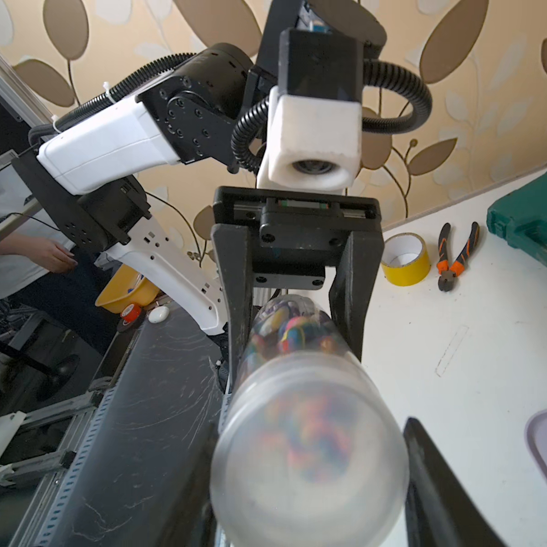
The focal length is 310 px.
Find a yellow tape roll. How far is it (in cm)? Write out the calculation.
Location: (404, 259)
Endpoints: (398, 234), (410, 285)
Size in pixels = √((410 - 398)² + (285 - 234)²) = 52 px
True size ≈ 9.9 cm
Distance = focal length × true size / size in pixels = 310 × 9.9 / 52 = 59.0 cm
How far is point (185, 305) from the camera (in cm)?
48.6
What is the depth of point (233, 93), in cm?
24.4
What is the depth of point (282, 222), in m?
0.164
